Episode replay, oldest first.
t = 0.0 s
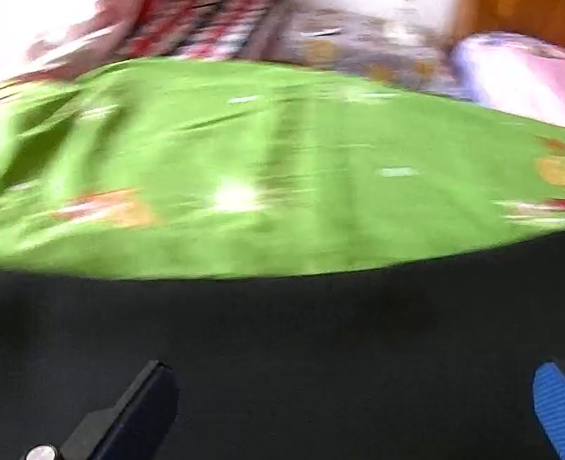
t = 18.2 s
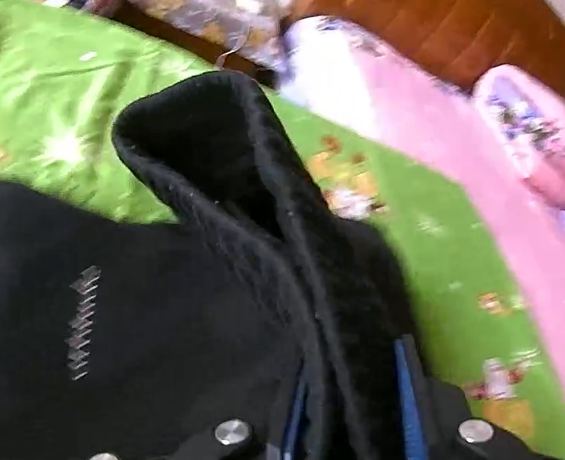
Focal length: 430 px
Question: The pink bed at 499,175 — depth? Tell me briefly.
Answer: I'd say 1.253m.

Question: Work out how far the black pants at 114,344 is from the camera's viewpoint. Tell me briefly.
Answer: That's 0.228m.

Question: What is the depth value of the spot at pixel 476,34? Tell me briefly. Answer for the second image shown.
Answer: Roughly 1.514m.

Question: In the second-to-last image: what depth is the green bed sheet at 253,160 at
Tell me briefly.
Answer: It's about 0.309m away.

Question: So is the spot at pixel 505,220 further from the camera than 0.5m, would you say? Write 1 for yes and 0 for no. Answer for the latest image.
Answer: 1

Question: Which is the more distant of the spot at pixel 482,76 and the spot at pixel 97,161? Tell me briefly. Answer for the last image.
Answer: I'd go with the spot at pixel 482,76.

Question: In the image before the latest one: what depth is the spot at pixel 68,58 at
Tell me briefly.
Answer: It's 0.750m away.

